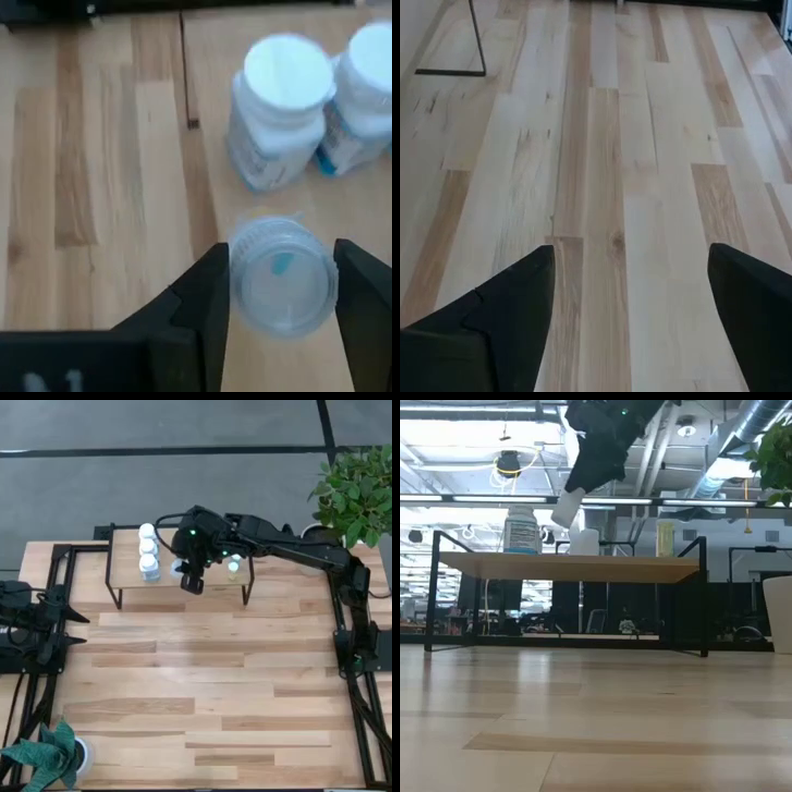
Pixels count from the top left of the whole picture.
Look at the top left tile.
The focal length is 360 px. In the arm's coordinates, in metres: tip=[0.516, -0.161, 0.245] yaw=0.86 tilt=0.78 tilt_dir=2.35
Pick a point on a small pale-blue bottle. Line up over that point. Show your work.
Small pale-blue bottle: at (281, 276)
Where the gripper would land: (272, 259)
Offset right in the picture ≈ 0.002 m
Offset up in the picture ≈ -0.007 m
Picture right, in the arm's axes = (cos(yaw), sin(yaw)) = (cos(0.86), sin(0.86)) = (0.652, 0.758)
Picture up, in the arm's axes = (-sin(yaw), cos(yaw)) = (-0.758, 0.652)
Move = offset right × picture right + offset up × picture up = 0.002 × (0.652, 0.758) + (-0.007) × (-0.758, 0.652) = (0.007, -0.003) m
Goal = tip + move = (0.516, -0.161) + (0.007, -0.003) = (0.523, -0.164) m
Distance to move = √(0.007² + (-0.003)²) = 0.008 m
Lined up already (within 0.02 m)? 0.008 < 0.02, so yes
